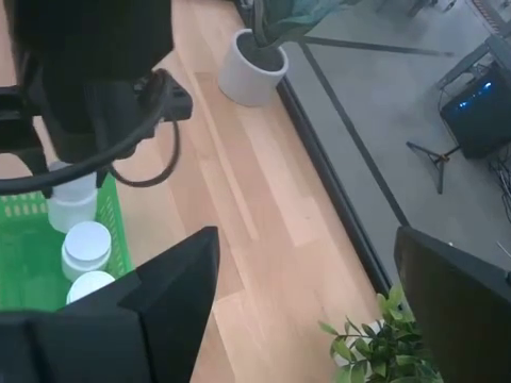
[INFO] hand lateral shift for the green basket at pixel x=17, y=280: 246 mm left
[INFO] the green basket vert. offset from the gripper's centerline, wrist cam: 134 mm down
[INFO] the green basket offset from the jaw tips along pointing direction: 172 mm
